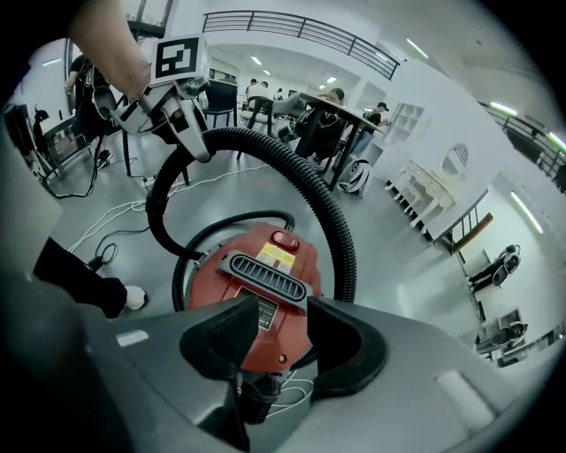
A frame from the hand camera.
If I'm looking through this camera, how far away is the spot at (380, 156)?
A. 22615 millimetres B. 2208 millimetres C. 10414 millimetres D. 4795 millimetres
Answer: B.
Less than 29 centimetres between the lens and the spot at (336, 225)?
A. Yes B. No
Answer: A.
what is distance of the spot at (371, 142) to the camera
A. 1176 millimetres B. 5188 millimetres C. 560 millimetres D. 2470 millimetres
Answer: D.
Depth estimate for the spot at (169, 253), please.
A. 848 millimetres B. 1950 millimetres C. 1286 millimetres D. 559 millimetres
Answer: D.
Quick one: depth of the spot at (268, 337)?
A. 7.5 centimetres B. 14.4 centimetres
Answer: B.
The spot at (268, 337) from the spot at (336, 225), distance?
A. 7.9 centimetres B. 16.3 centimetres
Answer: B.
